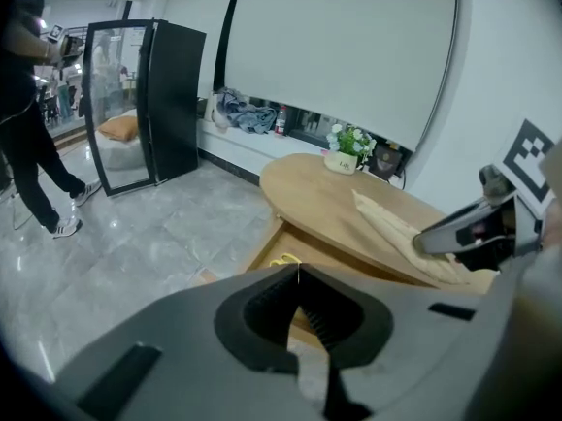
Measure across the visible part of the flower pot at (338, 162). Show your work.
Actual size: about 12.4 cm
Edge pixels: (324, 158), (355, 166)
Size in the image = sqrt((355 - 324)^2 + (166 - 158)^2) = 32 px
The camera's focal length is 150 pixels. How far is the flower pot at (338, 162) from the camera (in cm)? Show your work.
Distance = focal length * actual size / size in the image = 150 * 12.4 / 32 = 58.1 cm
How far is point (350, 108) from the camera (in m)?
0.797
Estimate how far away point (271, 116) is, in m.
1.122
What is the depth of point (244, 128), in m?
0.971
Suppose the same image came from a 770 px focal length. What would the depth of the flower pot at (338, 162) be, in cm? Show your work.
Distance = focal length * actual size / size in the image = 770 * 12.4 / 32 = 298.4 cm
